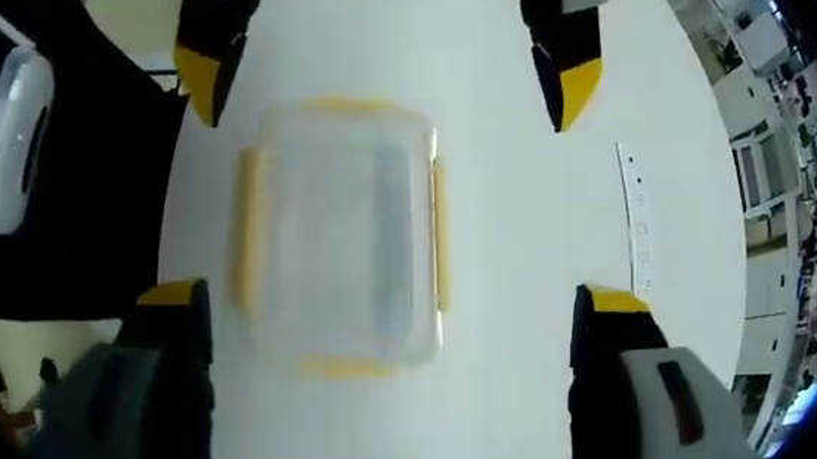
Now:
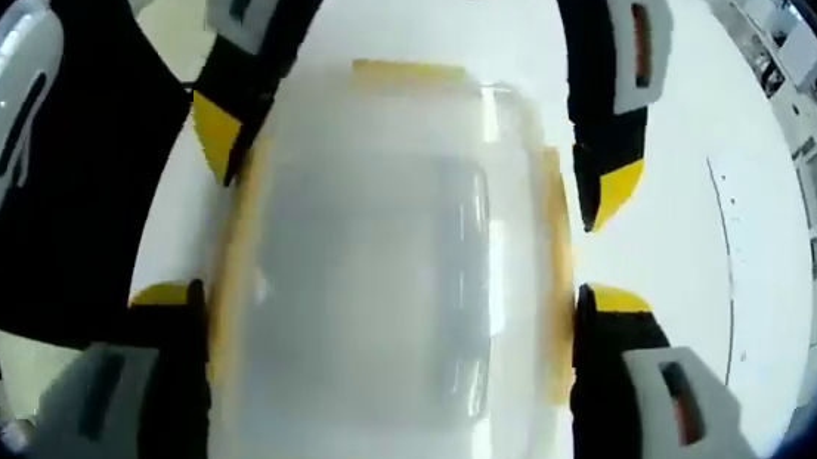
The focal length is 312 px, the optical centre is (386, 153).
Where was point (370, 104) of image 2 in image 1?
[325, 108]
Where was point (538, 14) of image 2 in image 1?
[470, 12]
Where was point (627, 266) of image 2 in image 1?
[524, 228]
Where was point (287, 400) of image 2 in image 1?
[286, 327]
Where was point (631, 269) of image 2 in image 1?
[528, 230]
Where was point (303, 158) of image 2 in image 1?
[279, 154]
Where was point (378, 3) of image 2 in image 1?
[330, 10]
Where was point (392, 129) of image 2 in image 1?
[342, 128]
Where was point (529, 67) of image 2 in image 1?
[454, 67]
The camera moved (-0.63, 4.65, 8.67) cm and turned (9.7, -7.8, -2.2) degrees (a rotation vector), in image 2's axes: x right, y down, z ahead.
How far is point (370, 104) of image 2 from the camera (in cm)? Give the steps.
Match in image 1: (325, 108)
Lens distortion: small
Without the rotation = (325, 108) rotated by (-9.7, 7.8, 2.2) degrees = (369, 160)
Disparity in y = 160 - 104 = 56 px
Pixels from centre = 160 - 153 = 7 px
Depth = (focal length * move down - pixels from centre * move ahead) / disparity = (312 * 4.65 - 7 * 8.67) / 56 = (1450.8 - 60.69) / 56 = 1390.11 / 56 = 24.8 cm
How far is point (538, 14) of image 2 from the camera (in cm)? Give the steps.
Match in image 1: (470, 12)
Lens distortion: too large to triangulate
Depth by eye: about 33.4 cm
